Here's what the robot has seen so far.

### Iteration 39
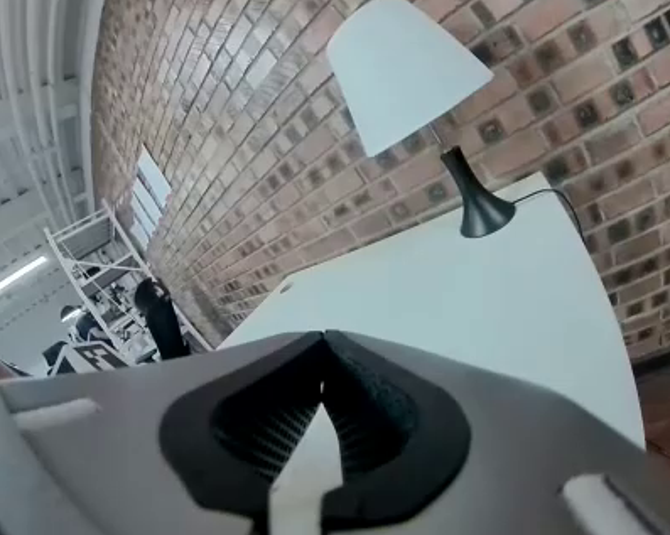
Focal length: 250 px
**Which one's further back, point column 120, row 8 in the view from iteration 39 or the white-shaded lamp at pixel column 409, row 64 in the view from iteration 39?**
point column 120, row 8 in the view from iteration 39


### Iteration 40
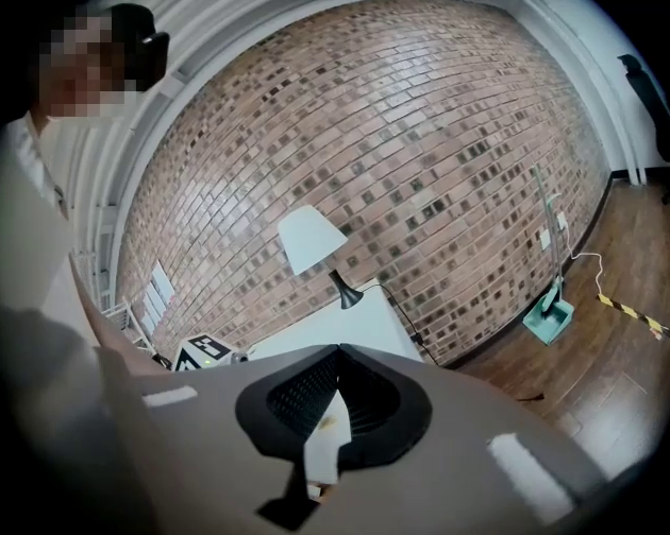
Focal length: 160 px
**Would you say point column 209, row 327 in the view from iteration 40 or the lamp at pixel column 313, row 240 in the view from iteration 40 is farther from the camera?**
point column 209, row 327 in the view from iteration 40

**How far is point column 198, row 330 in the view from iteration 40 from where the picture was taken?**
922 millimeters


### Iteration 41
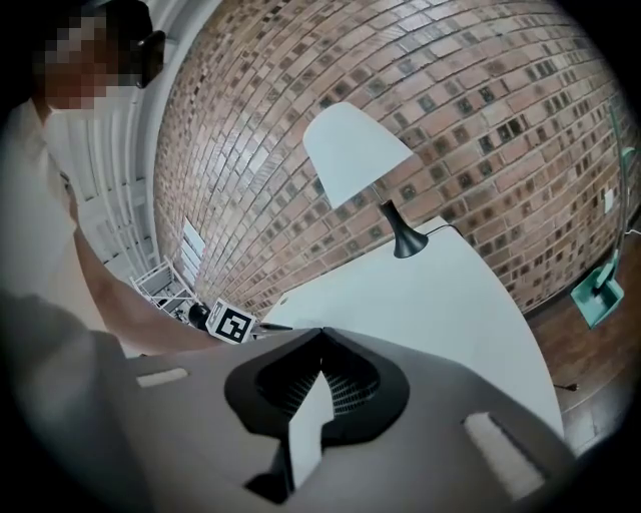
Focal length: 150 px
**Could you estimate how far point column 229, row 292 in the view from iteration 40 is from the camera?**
785 millimeters

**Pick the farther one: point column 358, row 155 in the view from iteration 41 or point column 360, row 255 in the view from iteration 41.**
point column 360, row 255 in the view from iteration 41


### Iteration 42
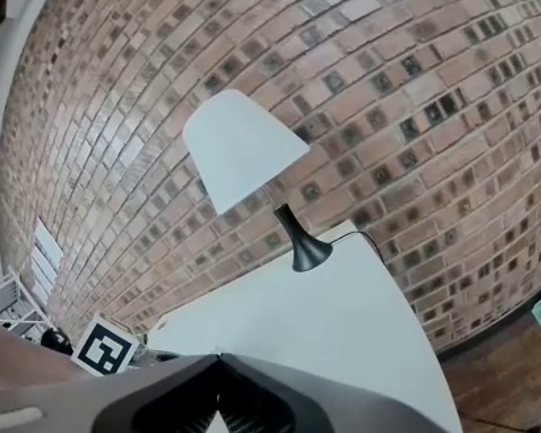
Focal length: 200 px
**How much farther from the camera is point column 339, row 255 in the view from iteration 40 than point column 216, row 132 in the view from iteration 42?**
345 millimeters

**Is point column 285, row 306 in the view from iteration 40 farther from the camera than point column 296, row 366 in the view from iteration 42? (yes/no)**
yes

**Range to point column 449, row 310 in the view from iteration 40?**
641 millimeters

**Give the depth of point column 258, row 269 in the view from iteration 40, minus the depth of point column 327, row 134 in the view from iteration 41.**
486 millimeters

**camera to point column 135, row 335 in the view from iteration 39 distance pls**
1999 millimeters

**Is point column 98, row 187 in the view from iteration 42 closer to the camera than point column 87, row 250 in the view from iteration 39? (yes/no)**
yes

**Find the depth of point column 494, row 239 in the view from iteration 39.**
339 millimeters

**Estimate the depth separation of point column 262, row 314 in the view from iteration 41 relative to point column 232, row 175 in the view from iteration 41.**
520 millimeters

